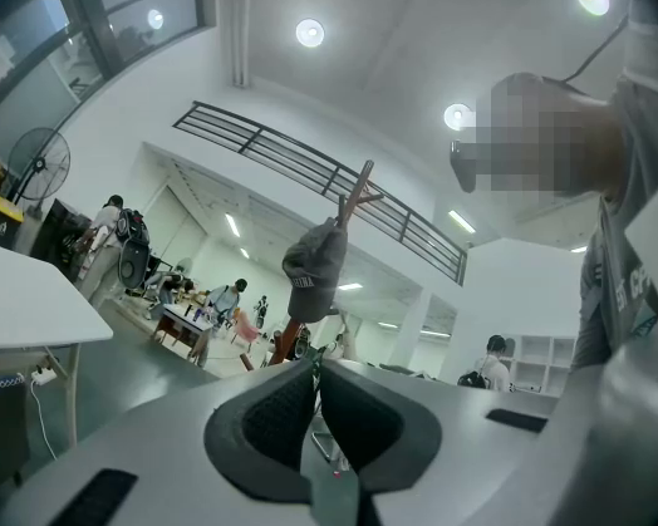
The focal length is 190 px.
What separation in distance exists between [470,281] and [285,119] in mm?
4604

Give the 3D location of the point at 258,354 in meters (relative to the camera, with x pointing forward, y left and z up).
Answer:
(4.544, 1.877, -2.460)

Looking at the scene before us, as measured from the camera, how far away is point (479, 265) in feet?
10.008

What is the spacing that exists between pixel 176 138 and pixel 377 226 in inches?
144.51

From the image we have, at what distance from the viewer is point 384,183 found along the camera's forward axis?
3366mm

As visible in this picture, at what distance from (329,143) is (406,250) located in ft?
7.803

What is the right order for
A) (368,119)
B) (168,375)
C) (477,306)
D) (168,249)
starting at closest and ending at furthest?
(168,375) < (477,306) < (368,119) < (168,249)

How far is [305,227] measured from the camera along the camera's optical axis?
3136mm

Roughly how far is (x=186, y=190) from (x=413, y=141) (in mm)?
5196

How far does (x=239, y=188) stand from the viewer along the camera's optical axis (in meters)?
2.520

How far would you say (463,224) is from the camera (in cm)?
416.2

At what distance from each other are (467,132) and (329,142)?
110.00 inches

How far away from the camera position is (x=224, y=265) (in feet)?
20.854

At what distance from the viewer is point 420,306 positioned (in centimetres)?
280.7

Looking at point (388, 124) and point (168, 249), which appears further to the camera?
point (168, 249)

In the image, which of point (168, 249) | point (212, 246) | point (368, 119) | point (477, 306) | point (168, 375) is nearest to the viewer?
point (168, 375)

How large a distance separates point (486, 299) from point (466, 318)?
45.8cm

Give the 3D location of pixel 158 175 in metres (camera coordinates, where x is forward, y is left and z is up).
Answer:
(2.857, 3.469, 1.858)

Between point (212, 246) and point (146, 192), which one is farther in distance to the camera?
point (212, 246)

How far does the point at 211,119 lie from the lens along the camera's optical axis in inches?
102.06

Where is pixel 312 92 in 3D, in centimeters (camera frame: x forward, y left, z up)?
(311.9, 29.4, 350.8)

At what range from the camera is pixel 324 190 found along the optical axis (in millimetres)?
2859

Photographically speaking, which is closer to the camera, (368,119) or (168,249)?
(368,119)
